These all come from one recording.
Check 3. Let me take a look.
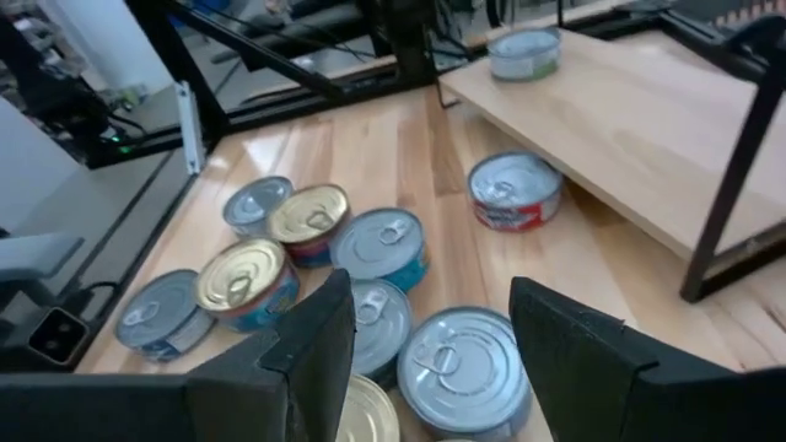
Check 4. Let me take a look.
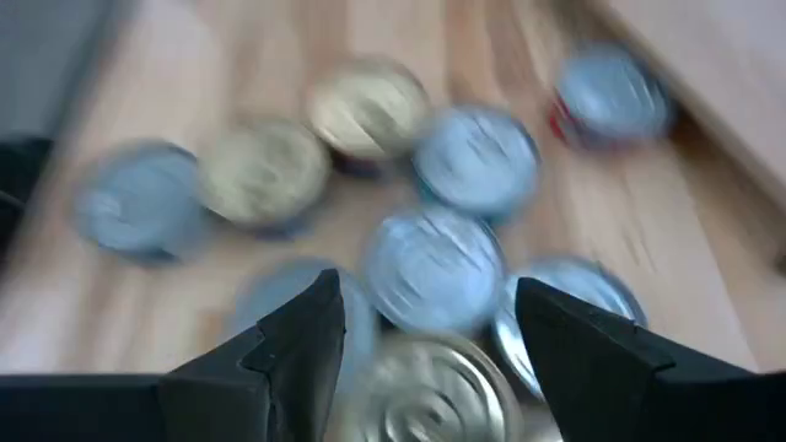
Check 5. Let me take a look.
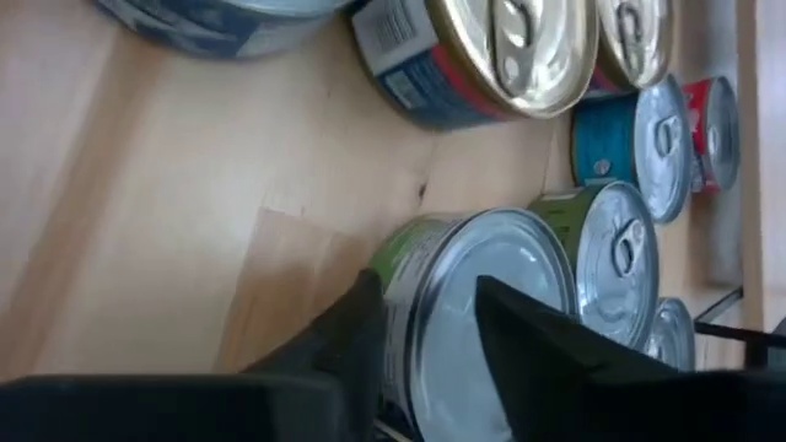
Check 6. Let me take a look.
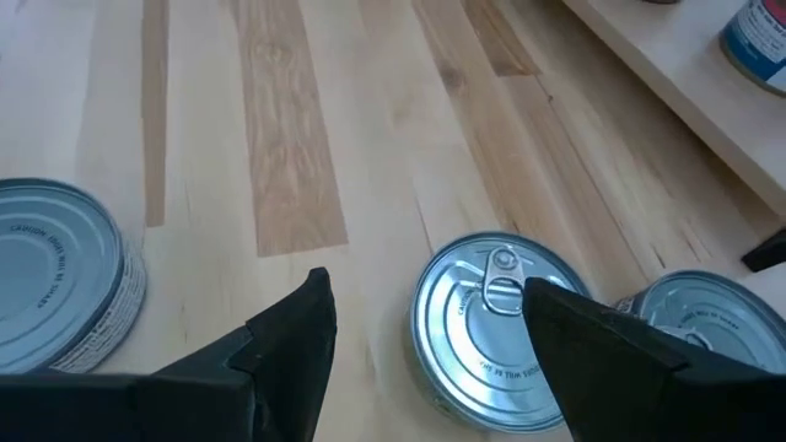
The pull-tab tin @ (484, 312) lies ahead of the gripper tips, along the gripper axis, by 5.1 centimetres.
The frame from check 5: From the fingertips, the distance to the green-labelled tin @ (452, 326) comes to 1.3 centimetres.
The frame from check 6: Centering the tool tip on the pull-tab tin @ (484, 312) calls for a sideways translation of 2.6 centimetres to the right.
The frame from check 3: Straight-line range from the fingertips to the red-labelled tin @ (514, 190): 27.5 centimetres.
